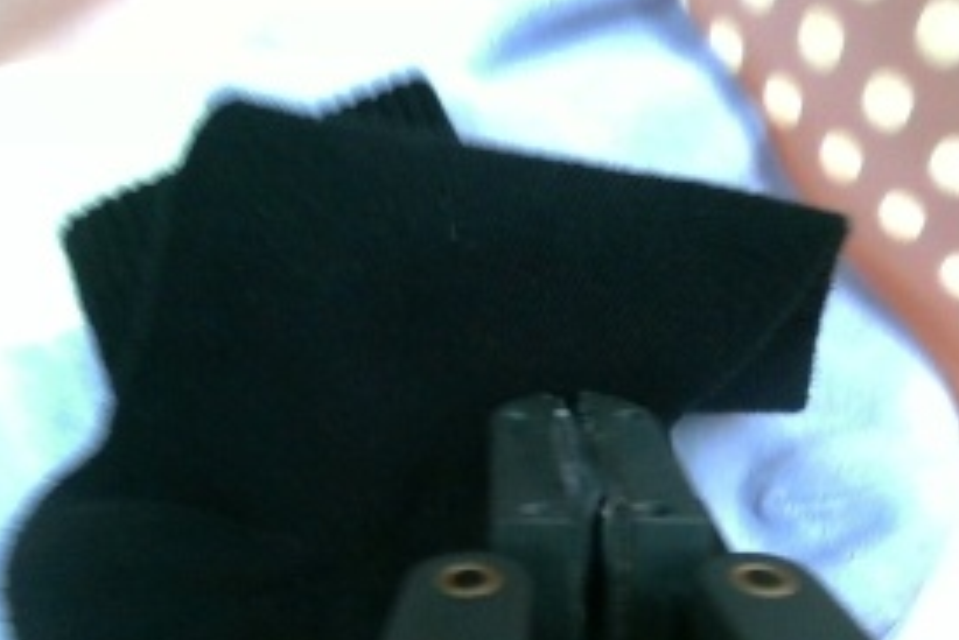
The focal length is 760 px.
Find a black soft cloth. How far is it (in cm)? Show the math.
Pixel: (369, 278)
Endpoints: (7, 579), (634, 176)
Size in the image = √((634 − 7)² + (579 − 176)²) = 745 px
Actual size ≈ 9.3 cm
Depth = focal length × actual size ÷ size in the image = 760 × 9.3 ÷ 745 = 9.5 cm
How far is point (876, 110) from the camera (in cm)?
12.3
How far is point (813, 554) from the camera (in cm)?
13.1
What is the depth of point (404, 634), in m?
0.07
